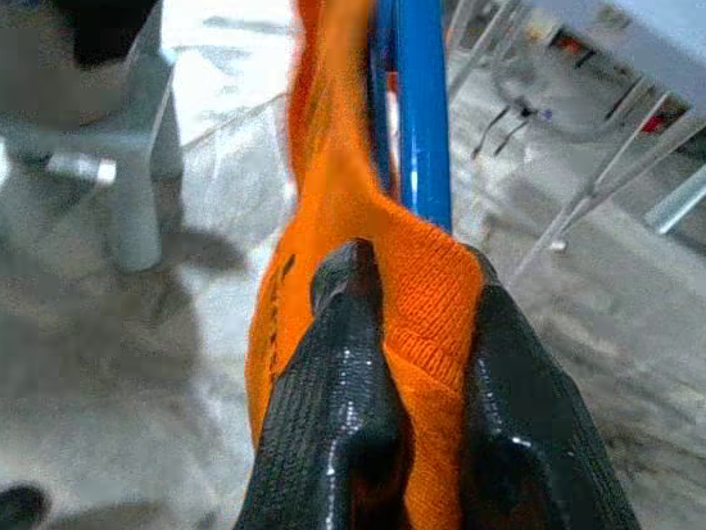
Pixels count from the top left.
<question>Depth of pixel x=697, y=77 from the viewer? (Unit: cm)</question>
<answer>48.9</answer>
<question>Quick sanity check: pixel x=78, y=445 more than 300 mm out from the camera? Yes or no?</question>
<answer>Yes.</answer>
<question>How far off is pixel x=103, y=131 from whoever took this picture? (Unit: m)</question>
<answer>0.799</answer>
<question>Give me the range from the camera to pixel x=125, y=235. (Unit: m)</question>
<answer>0.916</answer>
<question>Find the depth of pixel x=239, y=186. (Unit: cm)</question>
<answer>116.9</answer>
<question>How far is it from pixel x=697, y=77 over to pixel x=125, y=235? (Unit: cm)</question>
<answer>86.0</answer>
